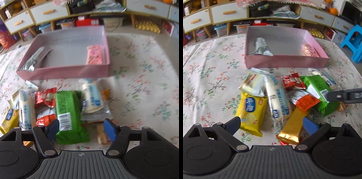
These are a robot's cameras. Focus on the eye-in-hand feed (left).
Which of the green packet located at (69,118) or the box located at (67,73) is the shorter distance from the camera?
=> the green packet
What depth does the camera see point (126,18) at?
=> 37.8 in
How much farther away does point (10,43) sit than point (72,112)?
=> 36.1 in
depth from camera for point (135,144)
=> 6.4 in
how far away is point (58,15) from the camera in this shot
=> 32.8 in
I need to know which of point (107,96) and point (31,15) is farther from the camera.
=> point (31,15)
